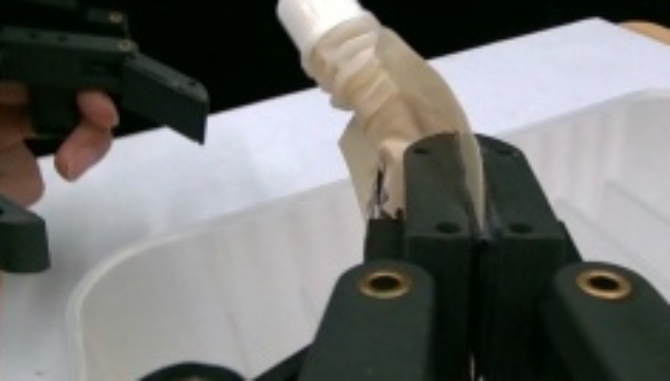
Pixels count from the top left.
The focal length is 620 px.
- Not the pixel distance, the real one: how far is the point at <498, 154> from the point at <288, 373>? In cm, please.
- My estimate is 5.3 cm.
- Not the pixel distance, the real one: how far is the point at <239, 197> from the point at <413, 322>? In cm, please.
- My estimate is 31.8 cm.
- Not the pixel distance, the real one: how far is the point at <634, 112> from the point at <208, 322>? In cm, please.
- My estimate is 17.7 cm.
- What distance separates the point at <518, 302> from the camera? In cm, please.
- The point at <518, 302> sits about 7.6 cm away.
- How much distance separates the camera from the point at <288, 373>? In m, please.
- It's about 0.067 m away.
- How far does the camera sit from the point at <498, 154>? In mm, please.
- I'd say 101 mm.
